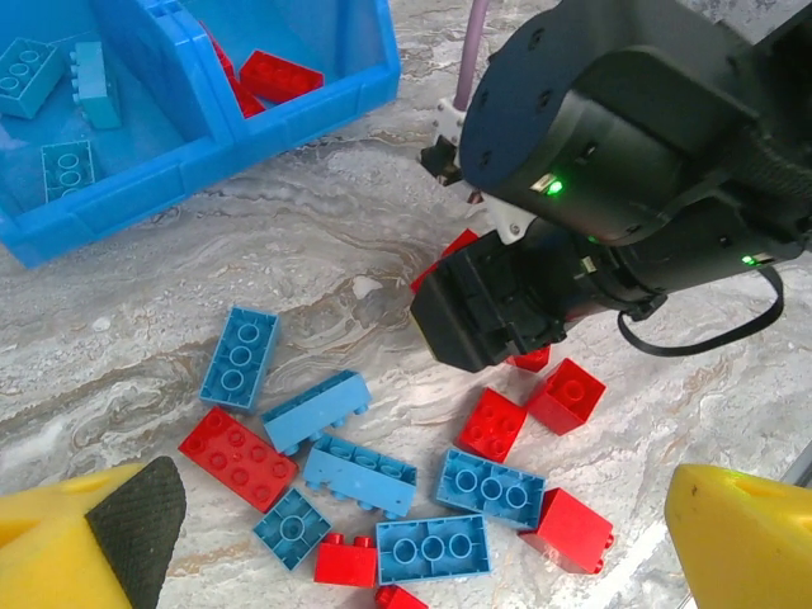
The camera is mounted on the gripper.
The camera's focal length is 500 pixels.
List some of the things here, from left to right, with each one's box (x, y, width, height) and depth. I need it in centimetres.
1. blue plastic bin: [0, 0, 400, 268]; 38.8 cm
2. blue toy brick: [0, 38, 65, 81]; 38.5 cm
3. blue toy brick: [41, 141, 58, 61]; 34.9 cm
4. blue toy brick: [71, 42, 51, 87]; 37.5 cm
5. red toy brick: [179, 407, 119, 106]; 28.8 cm
6. blue toy brick: [199, 307, 80, 105]; 31.5 cm
7. red toy brick: [228, 76, 37, 42]; 40.0 cm
8. red toy brick: [240, 51, 84, 53]; 42.3 cm
9. blue toy brick: [254, 488, 77, 83]; 27.8 cm
10. blue toy brick: [261, 370, 111, 85]; 29.7 cm
11. blue toy brick: [302, 435, 115, 84]; 27.9 cm
12. red toy brick: [315, 533, 62, 56]; 26.1 cm
13. blue toy brick: [377, 515, 114, 71]; 28.5 cm
14. blue toy brick: [435, 449, 111, 80]; 30.7 cm
15. red toy brick: [457, 388, 71, 75]; 31.9 cm
16. red toy brick: [519, 488, 95, 87]; 28.6 cm
17. red toy brick: [527, 359, 79, 76]; 31.3 cm

